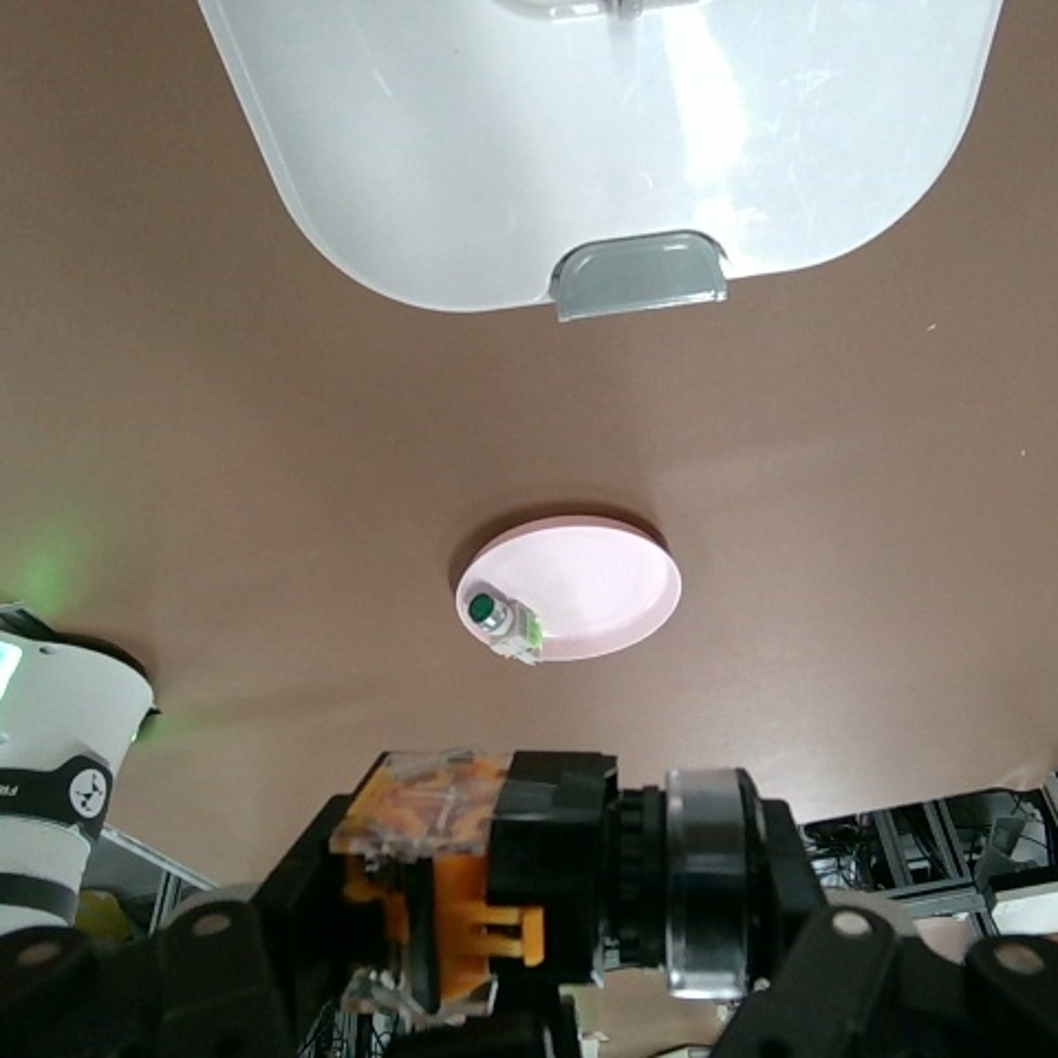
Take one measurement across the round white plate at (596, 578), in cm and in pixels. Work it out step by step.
Physical size: about 18.2 cm
Edges: (457, 588), (679, 588)
Apparent size = 679 - 457 = 222 px
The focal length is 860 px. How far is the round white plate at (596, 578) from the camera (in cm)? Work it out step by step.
Depth = focal length * physical size / apparent size = 860 * 18.2 / 222 = 70.5 cm
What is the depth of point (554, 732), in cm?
91.2
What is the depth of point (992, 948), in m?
0.106
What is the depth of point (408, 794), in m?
0.140
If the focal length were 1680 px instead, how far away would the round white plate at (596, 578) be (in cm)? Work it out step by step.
Depth = focal length * physical size / apparent size = 1680 * 18.2 / 222 = 137.7 cm
